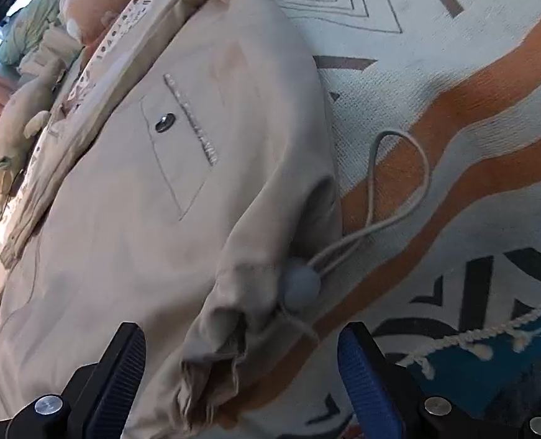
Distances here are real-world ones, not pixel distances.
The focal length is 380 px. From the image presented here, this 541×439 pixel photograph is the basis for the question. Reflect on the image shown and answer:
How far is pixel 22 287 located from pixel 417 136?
1.378 feet

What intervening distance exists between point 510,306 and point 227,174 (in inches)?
5.91

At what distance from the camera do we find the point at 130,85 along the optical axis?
0.345 metres

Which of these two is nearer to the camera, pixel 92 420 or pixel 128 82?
pixel 92 420

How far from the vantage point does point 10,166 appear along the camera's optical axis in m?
1.181

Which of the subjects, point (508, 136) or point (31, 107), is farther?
point (31, 107)

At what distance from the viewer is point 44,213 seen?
1.367 feet

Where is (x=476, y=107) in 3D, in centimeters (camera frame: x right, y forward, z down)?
(7.0, 11.3, -3.8)

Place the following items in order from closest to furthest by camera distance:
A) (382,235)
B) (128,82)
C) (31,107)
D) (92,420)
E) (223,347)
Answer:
1. (92,420)
2. (223,347)
3. (382,235)
4. (128,82)
5. (31,107)

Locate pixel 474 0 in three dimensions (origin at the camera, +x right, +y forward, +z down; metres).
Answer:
(0.081, 0.116, -0.085)

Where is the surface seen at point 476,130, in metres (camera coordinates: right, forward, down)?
(0.071, 0.116, -0.031)

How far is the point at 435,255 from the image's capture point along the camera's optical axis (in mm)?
145

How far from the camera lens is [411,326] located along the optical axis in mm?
181

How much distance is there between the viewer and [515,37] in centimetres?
10.4

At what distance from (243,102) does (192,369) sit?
0.103m

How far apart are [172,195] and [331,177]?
8.4 cm

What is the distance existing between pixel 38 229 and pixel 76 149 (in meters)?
0.123

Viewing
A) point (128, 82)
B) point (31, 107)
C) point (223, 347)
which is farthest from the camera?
point (31, 107)

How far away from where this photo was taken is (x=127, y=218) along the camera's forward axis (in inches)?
7.72

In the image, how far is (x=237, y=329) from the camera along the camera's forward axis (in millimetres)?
112

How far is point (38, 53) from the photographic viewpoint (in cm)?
146.6

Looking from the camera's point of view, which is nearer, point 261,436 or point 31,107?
point 261,436

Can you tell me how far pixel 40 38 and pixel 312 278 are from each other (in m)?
2.016
